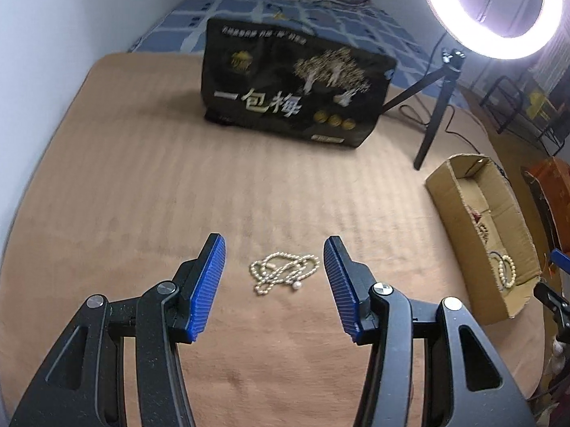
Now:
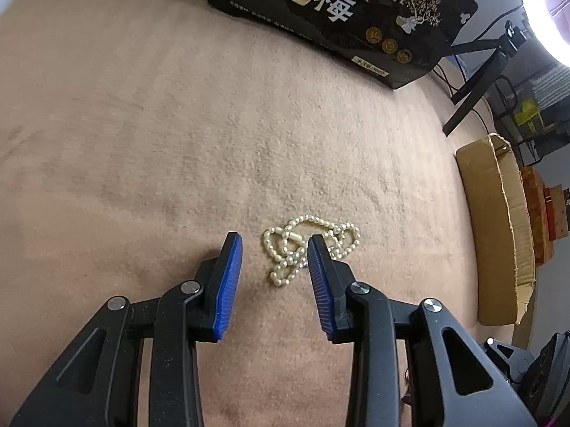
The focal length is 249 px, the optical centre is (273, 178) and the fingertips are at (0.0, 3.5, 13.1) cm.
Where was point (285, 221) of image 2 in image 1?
[263, 257]
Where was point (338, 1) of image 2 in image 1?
[288, 100]
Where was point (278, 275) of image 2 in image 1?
[260, 288]
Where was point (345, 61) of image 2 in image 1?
[308, 141]
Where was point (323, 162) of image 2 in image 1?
[288, 218]
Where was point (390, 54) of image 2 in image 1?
[338, 126]
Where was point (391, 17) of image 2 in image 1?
[329, 98]
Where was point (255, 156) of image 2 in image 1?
[243, 222]
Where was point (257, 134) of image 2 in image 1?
[243, 208]
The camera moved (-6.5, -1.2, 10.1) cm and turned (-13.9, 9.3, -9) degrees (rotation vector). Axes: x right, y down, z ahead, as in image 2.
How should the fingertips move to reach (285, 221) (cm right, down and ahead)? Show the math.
In image 1: (263, 257)
Lens distortion: small
Without the rotation = (263, 257) rotated by (13.9, -9.3, 9) degrees = (216, 190)
Parallax in x = 216 - 285 = -69 px
Pixels from centre = 216 - 273 = -57 px
Depth = (focal length * move right - pixels from centre * move ahead) / parallax = (249 * (-6.5) - (-57) * 10.1) / (-69) = (-1618.5 - (-575.7)) / (-69) = -1042.8 / (-69) = 15.1 cm
Right of the camera = (x - centre x) * depth / focal length = (285 - 273) * 15.1 / 249 = 0.7 cm
Down from the camera = (y - centre y) * depth / focal length = (221 - 178) * 15.1 / 249 = 2.6 cm
From the fingertips = (right, down, depth) - fingertips = (0.7, 2.6, 15.1) - (0.0, 3.5, 13.1) = (0.7, -0.9, 2.0) cm
Would closing now pinch that exact spot? no
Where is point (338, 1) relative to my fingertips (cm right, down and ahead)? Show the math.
In image 1: (288, 100)
Lens distortion: too large to triangulate
Estimated depth ~ 17.5 cm
Right of the camera ~ 5.9 cm
Down from the camera ~ -15.8 cm
From the fingertips = (right, down, depth) - fingertips = (5.9, -15.8, 17.5) - (0.0, 3.5, 13.1) = (5.9, -19.3, 4.4) cm
Would closing now pinch that exact spot? no
